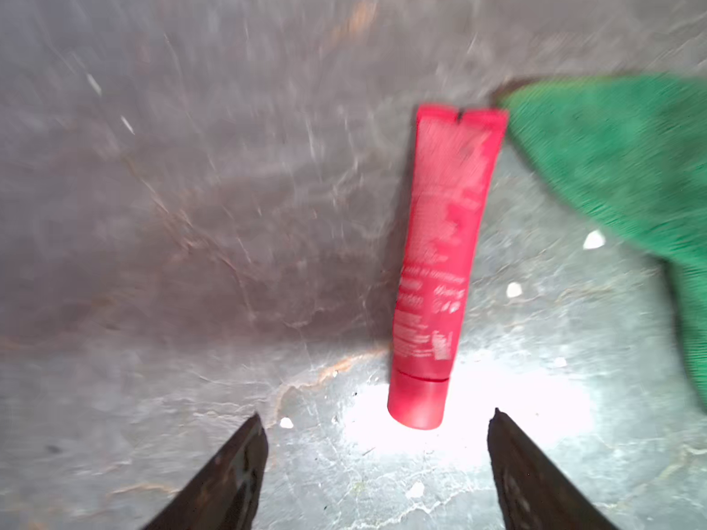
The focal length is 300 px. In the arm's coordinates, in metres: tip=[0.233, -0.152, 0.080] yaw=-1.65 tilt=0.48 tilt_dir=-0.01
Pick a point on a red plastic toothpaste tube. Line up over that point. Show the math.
Red plastic toothpaste tube: pixel (459, 140)
Spot straight below the gripper: (382, 355)
Offset right in the image ~ 0.040 m
Offset up in the image ~ 0.105 m
Image right, in the arm's axes = (cos(yaw), sin(yaw)) = (cos(-1.65), sin(-1.65)) = (-0.079, -0.997)
Image up, in the arm's axes = (-sin(yaw), cos(yaw)) = (0.997, -0.079)
Move = offset right * image right + offset up * image up = 0.040 * (-0.079, -0.997) + 0.105 * (0.997, -0.079) = (0.102, -0.048) m
New position = tip + move = (0.233, -0.152) + (0.102, -0.048) = (0.335, -0.200) m
Distance to move = sqrt(0.102**2 + (-0.048)**2) = 0.113 m
Lined up before moving (within 0.02 m)? 0.113 >= 0.02, so no
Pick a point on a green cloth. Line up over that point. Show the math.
Green cloth: pixel (682, 160)
Spot straight below the gripper: (382, 355)
Offset right in the image ~ 0.157 m
Offset up in the image ~ 0.097 m
Image right, in the arm's axes = (cos(yaw), sin(yaw)) = (cos(-1.65), sin(-1.65)) = (-0.079, -0.997)
Image up, in the arm's axes = (-sin(yaw), cos(yaw)) = (0.997, -0.079)
Move = offset right * image right + offset up * image up = 0.157 * (-0.079, -0.997) + 0.097 * (0.997, -0.079) = (0.084, -0.164) m
New position = tip + move = (0.233, -0.152) + (0.084, -0.164) = (0.317, -0.316) m
Distance to move = sqrt(0.084**2 + (-0.164)**2) = 0.184 m
Lined up before moving (within 0.02 m)? 0.184 >= 0.02, so no
